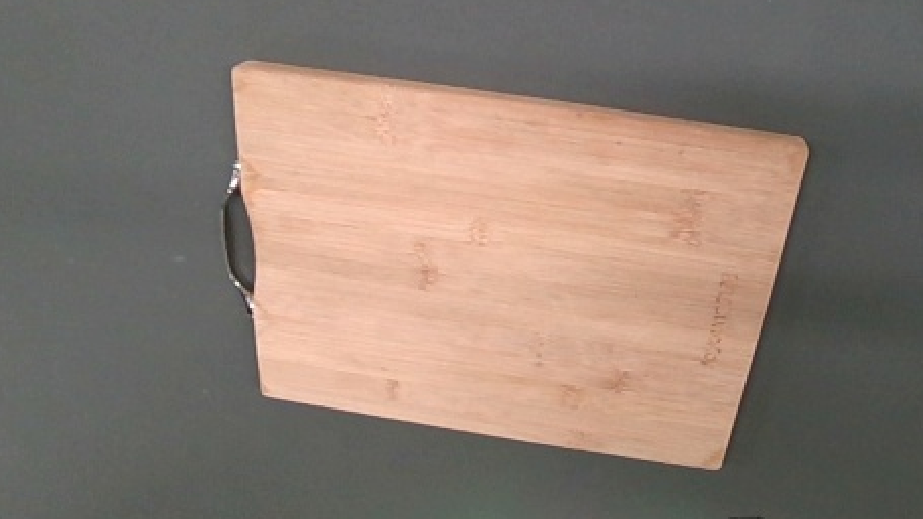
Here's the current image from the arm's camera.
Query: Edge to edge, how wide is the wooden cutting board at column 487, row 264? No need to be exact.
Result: 33 cm.
